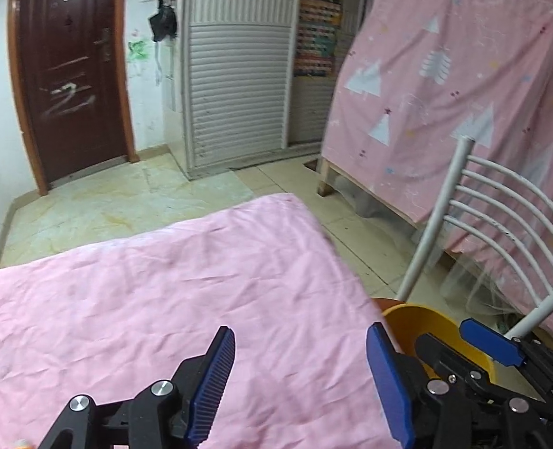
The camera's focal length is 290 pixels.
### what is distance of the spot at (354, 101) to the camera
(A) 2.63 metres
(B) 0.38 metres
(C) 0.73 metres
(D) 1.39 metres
(D) 1.39 metres

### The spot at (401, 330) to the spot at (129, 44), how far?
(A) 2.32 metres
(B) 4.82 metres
(A) 2.32 metres

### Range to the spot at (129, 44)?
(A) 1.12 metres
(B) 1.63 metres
(B) 1.63 metres

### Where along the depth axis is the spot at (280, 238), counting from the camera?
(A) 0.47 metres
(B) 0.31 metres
(B) 0.31 metres

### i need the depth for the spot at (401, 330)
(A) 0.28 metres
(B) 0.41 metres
(B) 0.41 metres

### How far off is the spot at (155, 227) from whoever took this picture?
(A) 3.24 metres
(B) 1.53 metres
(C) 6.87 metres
(B) 1.53 metres

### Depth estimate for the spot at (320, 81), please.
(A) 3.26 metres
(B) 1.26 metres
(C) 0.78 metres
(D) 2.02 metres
(D) 2.02 metres

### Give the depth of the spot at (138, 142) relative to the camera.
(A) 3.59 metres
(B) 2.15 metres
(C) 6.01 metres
(B) 2.15 metres

